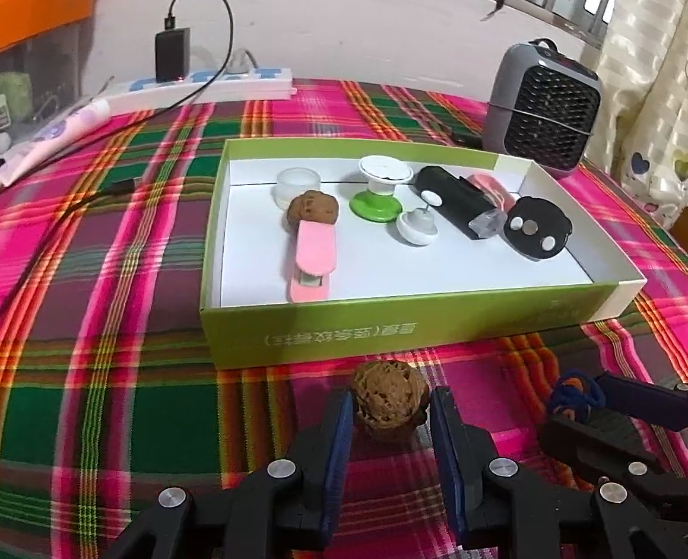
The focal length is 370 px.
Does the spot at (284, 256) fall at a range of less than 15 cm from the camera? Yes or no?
No.
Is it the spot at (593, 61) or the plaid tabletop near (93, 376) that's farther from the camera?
spot at (593, 61)
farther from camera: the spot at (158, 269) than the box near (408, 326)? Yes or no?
Yes.
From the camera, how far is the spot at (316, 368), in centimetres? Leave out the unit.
14.6
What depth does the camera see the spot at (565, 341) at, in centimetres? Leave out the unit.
16.9
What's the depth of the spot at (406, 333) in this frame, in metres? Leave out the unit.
0.143
